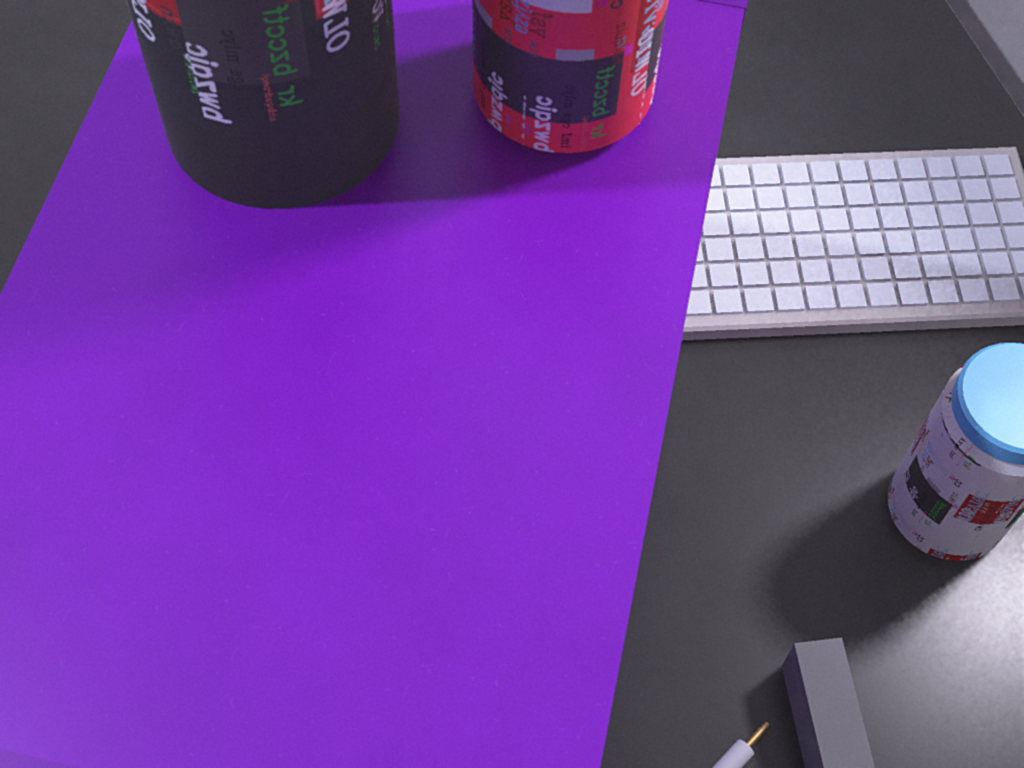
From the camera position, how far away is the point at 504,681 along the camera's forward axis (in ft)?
1.414

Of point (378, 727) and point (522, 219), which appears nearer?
point (378, 727)

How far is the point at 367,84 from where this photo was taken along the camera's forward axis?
1.592 ft

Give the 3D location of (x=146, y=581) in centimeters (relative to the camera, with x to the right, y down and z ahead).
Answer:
(-11.4, 6.2, 44.4)

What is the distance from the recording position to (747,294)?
86.4 cm

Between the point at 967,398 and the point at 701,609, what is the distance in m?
0.187

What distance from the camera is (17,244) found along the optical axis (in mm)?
891

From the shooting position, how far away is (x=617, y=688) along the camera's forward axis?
2.488 feet

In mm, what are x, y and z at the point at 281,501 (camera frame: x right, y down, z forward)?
(-74, 38, 459)

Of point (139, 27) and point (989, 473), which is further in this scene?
point (989, 473)

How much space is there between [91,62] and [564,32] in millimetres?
591

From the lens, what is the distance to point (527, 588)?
446 millimetres

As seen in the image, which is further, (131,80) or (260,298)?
(131,80)

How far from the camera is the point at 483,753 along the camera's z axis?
1.378ft

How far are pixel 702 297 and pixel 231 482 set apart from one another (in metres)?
0.459

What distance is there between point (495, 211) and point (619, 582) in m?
0.149

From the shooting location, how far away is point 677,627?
0.776m

